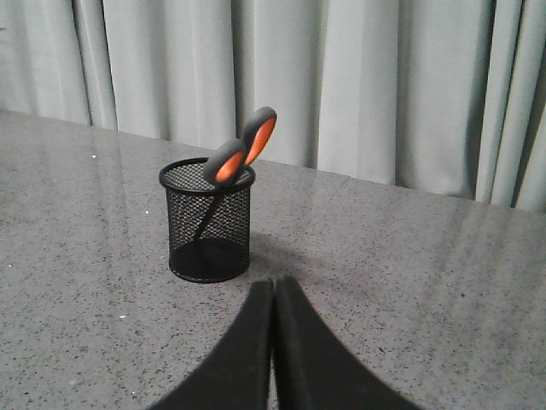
What's the camera's distance to pixel column 24, row 19?
=> 86.2 centimetres
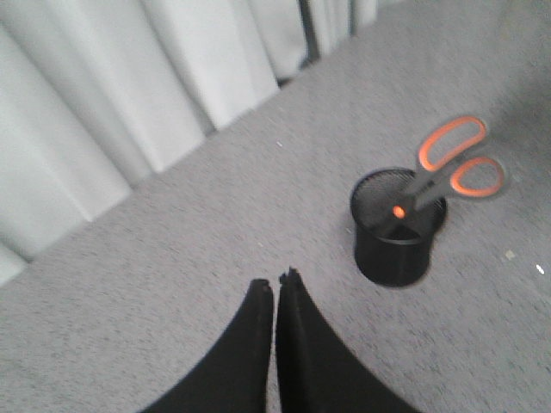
What's the camera's distance to pixel column 401, row 35?
=> 74.2 centimetres
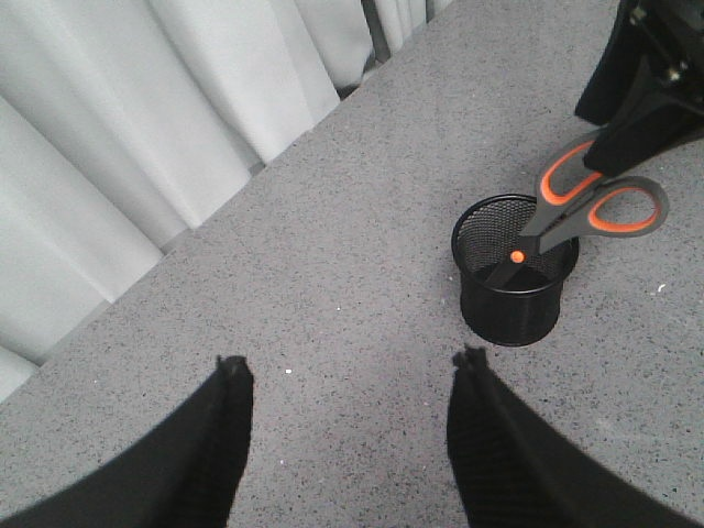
What's the camera's distance to pixel column 268, row 206?
=> 59.5 centimetres
